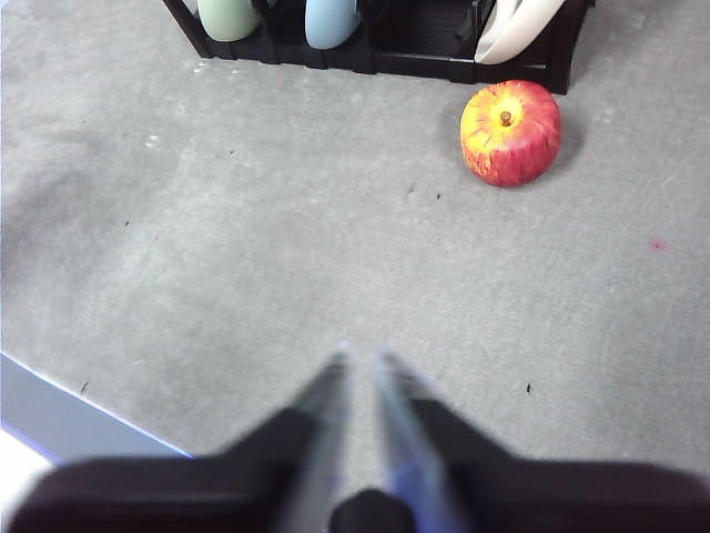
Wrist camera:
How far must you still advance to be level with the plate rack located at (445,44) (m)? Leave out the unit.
0.398
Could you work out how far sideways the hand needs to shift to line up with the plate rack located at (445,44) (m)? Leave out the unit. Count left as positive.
-0.077
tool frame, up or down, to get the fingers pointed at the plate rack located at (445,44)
up
